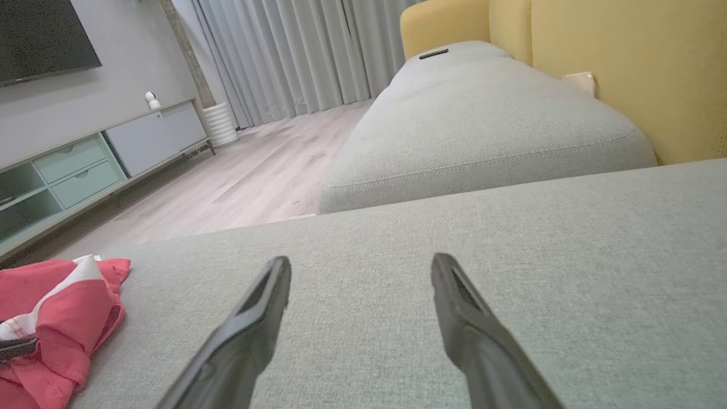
Taking depth into account, the spot at <565, 8> and the spot at <443, 200> are 2.9 feet apart.
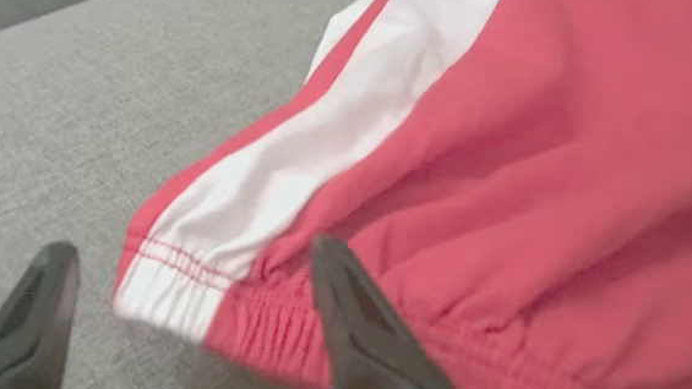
Taking depth into account, the spot at <359, 321> and the spot at <119, 202> are 0.4 feet apart.
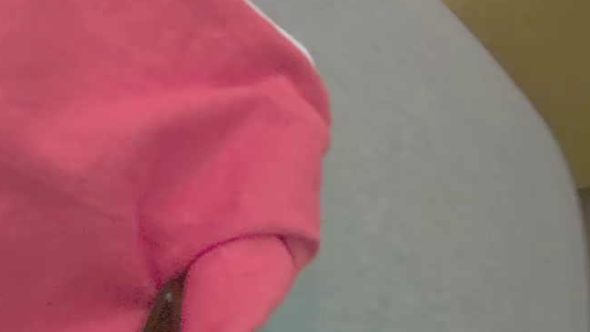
Taking depth into account, the spot at <327, 321> and the spot at <485, 250> are 0.4 feet apart.
